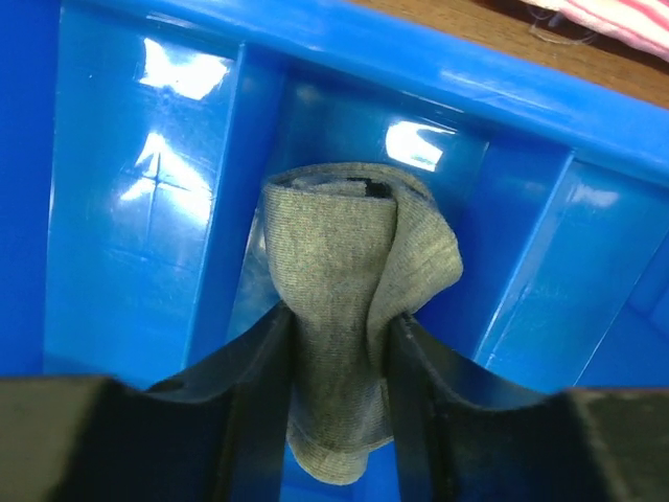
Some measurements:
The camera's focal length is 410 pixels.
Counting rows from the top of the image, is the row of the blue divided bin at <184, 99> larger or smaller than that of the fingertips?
smaller
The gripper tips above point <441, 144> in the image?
no
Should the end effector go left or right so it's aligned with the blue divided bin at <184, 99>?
left
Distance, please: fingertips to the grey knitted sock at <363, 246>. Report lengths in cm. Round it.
3
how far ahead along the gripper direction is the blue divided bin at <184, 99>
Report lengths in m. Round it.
0.06
